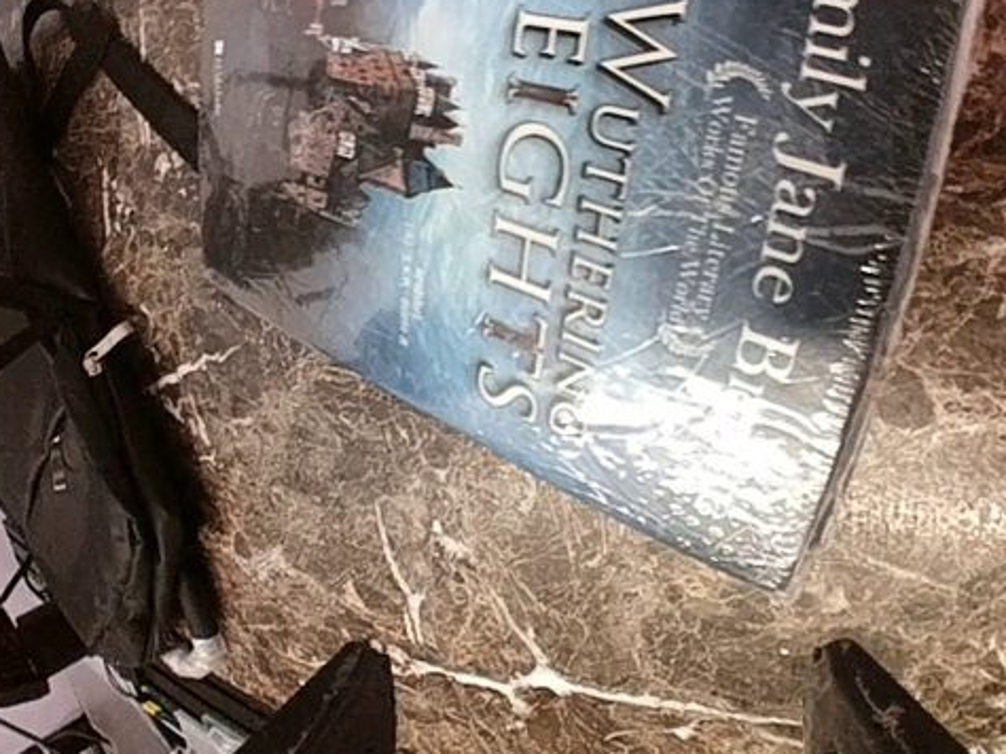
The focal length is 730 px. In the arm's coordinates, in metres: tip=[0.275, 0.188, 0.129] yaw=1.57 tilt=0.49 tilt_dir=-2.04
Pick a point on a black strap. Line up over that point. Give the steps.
Black strap: at (100, 47)
Spot straight below the gripper: (715, 514)
Error right in the image ≈ -0.352 m
Error up in the image ≈ 0.142 m
Image right, in the arm's axes = (cos(yaw), sin(yaw)) = (cos(1.57), sin(1.57)) = (0.001, 1.000)
Image up, in the arm's axes = (-sin(yaw), cos(yaw)) = (-1.000, 0.001)
Move = error right × image right + error up × image up = -0.352 × (0.001, 1.000) + 0.142 × (-1.000, 0.001) = (-0.142, -0.352) m
Target = tip + move = (0.275, 0.188) + (-0.142, -0.352) = (0.133, -0.164) m
Distance to move = √((-0.142)² + (-0.352)²) = 0.380 m
Lined up before moving (within 0.02 m)? 0.380 ≥ 0.02, so no
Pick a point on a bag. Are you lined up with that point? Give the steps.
Bag: at (49, 411)
Spot straight below the gripper: (715, 514)
Error right in the image ≈ -0.388 m
Error up in the image ≈ -0.059 m, after correcting for the viewing angle (in raw pixels, the point is above the landing spot)
Image right, in the arm's axes = (cos(yaw), sin(yaw)) = (cos(1.57), sin(1.57)) = (0.001, 1.000)
Image up, in the arm's axes = (-sin(yaw), cos(yaw)) = (-1.000, 0.001)
Move = error right × image right + error up × image up = -0.388 × (0.001, 1.000) + (-0.059) × (-1.000, 0.001) = (0.059, -0.388) m
Target = tip + move = (0.275, 0.188) + (0.059, -0.388) = (0.334, -0.200) m
Distance to move = √(0.059² + (-0.388)²) = 0.392 m
Lined up (within 0.02 m)? 0.392 ≥ 0.02, so no
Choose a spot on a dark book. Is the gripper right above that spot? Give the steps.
Dark book: at (585, 83)
Spot straight below the gripper: (715, 514)
Error right in the image ≈ -0.027 m
Error up in the image ≈ 0.084 m
Image right, in the arm's axes = (cos(yaw), sin(yaw)) = (cos(1.57), sin(1.57)) = (0.001, 1.000)
Image up, in the arm's axes = (-sin(yaw), cos(yaw)) = (-1.000, 0.001)
Move = error right × image right + error up × image up = -0.027 × (0.001, 1.000) + 0.084 × (-1.000, 0.001) = (-0.084, -0.027) m
Target = tip + move = (0.275, 0.188) + (-0.084, -0.027) = (0.191, 0.161) m
Distance to move = √((-0.084)² + (-0.027)²) = 0.088 m
Lined up (within 0.02 m)? 0.088 ≥ 0.02, so no
